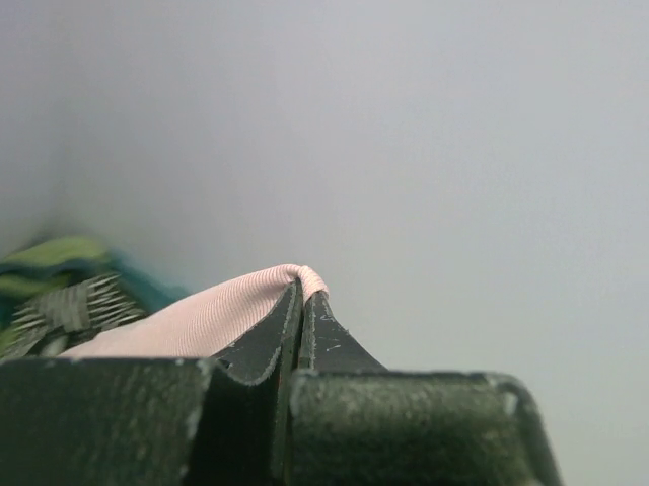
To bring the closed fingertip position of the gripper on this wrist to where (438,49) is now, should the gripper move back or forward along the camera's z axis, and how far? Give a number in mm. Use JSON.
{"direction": "forward", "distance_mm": 142}

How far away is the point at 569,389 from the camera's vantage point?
487 mm

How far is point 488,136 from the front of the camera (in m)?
0.323

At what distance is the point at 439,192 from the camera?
1.182 ft

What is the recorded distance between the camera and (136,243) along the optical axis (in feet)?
1.701

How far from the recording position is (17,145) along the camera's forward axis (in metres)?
0.385

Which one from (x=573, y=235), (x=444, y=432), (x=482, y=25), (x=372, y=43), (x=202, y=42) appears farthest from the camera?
(x=573, y=235)

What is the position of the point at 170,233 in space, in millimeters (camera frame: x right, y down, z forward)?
(-187, -15, 488)

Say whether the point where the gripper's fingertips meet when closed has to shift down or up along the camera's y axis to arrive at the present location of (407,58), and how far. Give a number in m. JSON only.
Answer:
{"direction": "up", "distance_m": 0.160}

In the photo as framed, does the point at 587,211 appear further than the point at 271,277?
Yes

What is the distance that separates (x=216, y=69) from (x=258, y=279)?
259 mm

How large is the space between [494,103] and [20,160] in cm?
45.4

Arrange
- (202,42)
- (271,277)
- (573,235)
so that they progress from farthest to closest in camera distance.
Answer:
(573,235), (202,42), (271,277)

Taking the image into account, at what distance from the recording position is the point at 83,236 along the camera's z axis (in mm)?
528

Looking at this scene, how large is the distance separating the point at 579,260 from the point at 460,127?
0.575 ft

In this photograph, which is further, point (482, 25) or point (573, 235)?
point (573, 235)

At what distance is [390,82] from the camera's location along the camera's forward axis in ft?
1.029

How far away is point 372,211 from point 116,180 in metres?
0.297

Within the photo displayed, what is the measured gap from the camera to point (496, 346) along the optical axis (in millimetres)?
470

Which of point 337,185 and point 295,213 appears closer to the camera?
point 337,185

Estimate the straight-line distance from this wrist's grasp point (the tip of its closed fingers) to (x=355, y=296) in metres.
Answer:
0.331

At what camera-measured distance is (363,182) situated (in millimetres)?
373

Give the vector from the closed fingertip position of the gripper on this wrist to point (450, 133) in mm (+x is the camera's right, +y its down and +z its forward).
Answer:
(111, -111, 178)

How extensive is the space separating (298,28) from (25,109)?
27.3 centimetres

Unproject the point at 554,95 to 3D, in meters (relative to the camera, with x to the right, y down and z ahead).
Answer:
(0.172, -0.112, 0.293)

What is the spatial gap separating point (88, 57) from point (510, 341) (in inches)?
20.80

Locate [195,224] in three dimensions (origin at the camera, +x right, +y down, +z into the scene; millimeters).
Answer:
(-150, -25, 466)
